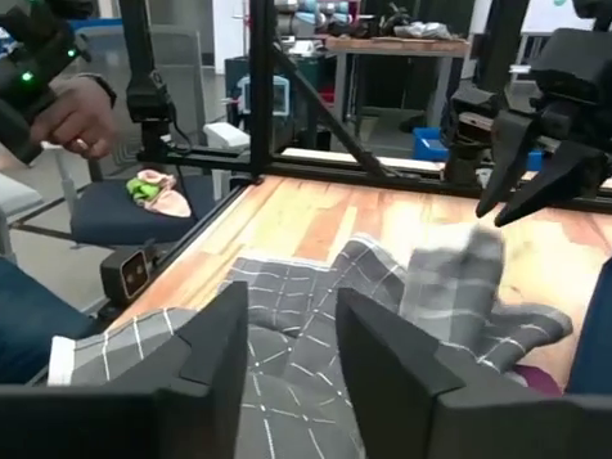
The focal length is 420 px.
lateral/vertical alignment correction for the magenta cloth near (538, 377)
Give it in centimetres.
right 21.6, then down 17.0

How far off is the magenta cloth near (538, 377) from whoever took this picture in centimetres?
32.9

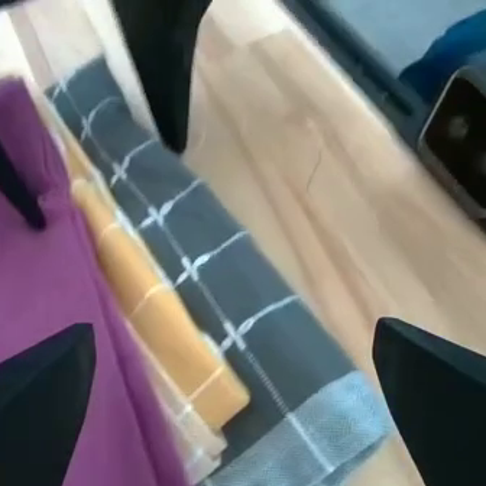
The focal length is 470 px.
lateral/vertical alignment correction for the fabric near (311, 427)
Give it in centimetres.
right 2.6, then down 4.0

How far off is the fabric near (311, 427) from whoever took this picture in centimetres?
14.3

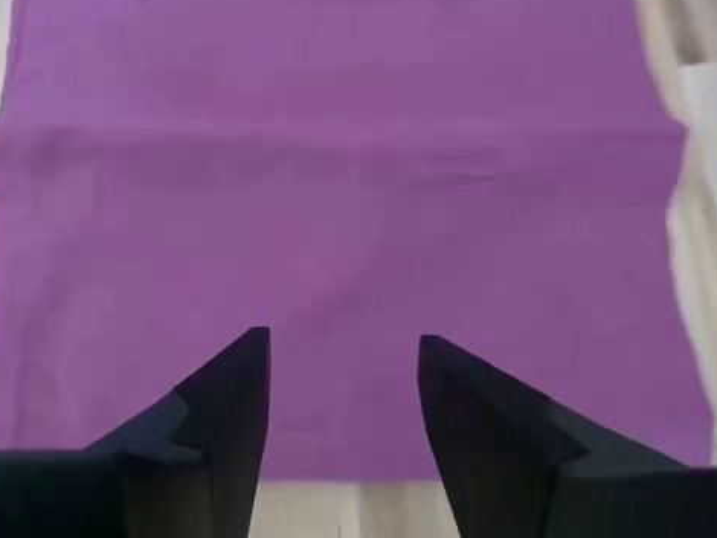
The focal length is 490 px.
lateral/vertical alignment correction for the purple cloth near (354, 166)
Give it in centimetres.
right 0.8, then up 2.9

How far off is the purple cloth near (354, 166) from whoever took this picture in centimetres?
16.2

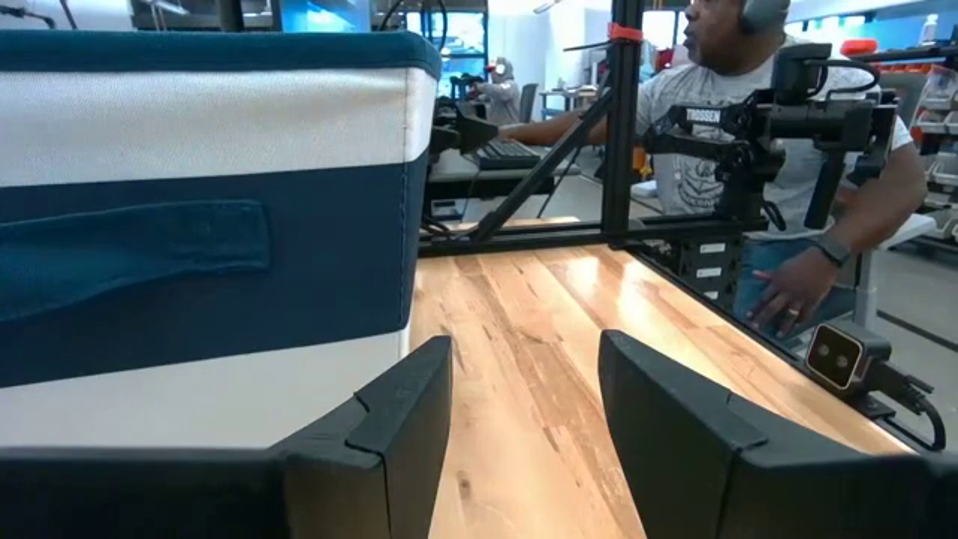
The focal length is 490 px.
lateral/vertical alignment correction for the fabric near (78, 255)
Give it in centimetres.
left 13.0, then up 1.2

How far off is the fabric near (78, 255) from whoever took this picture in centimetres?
14.2

